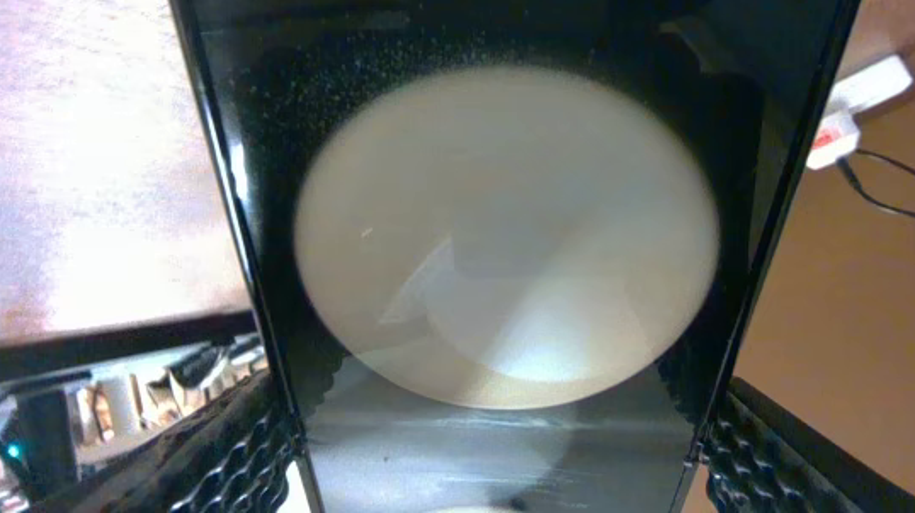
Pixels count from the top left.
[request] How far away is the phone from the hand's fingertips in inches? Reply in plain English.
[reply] The gap between the jaw tips and the phone is about 2.6 in.
